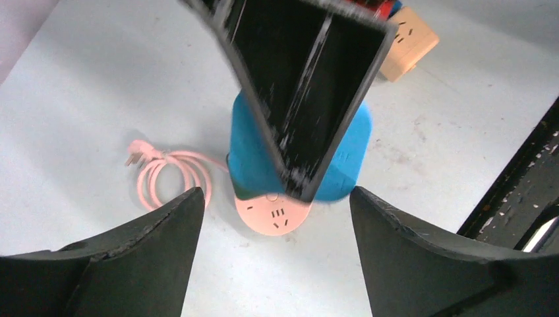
What's the range from the camera to the spot at pixel 525,104? Measure in cm. Roughly is fine. Answer: Roughly 35 cm.
Would you say the spot at pixel 455,229 lies more than 85 cm from where the camera is? Answer: No.
Would you say the spot at pixel 509,60 lies more than 17 cm from where the camera is? Answer: Yes.
